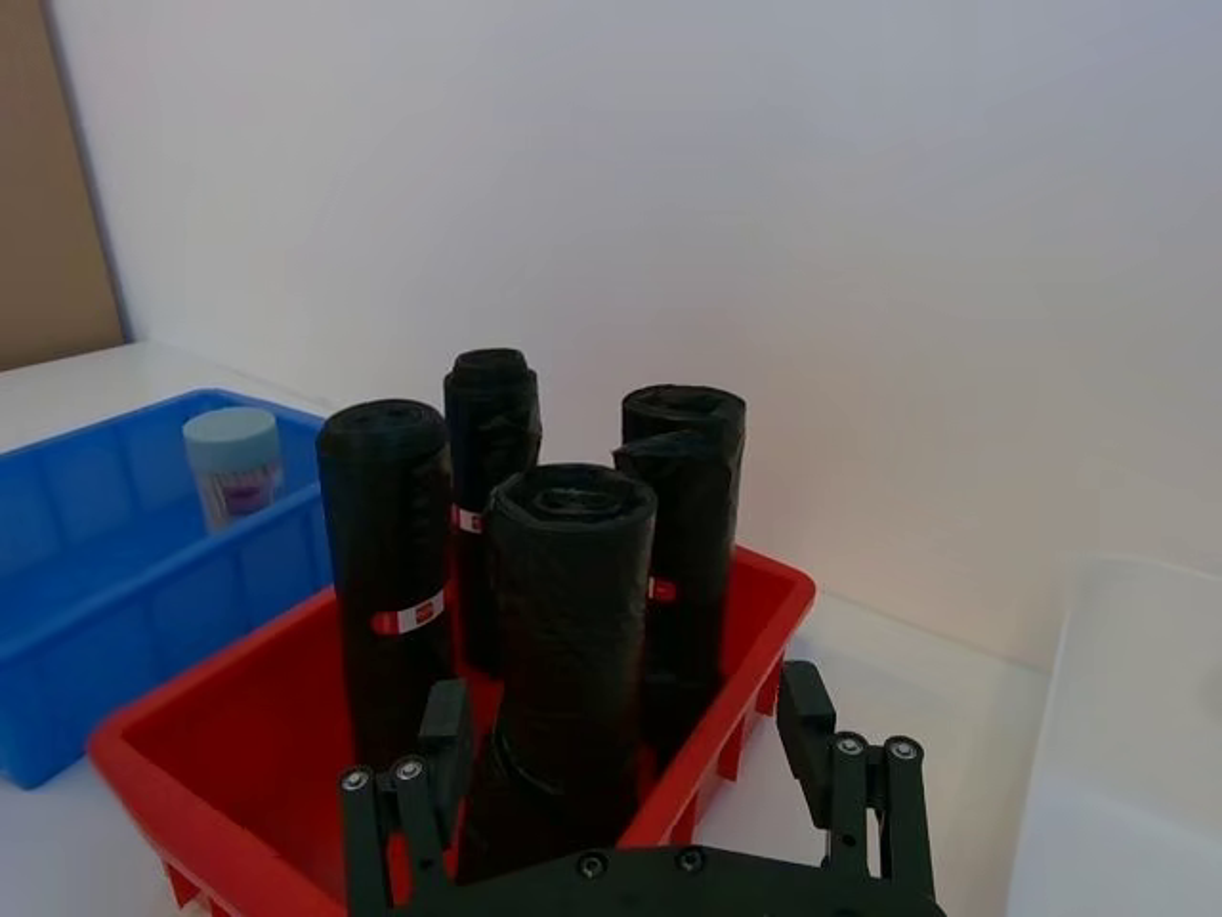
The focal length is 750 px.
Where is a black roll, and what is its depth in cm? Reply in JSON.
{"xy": [384, 457], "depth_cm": 24.5}
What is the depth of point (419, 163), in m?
0.509
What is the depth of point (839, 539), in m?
0.438
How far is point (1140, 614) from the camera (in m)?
0.289
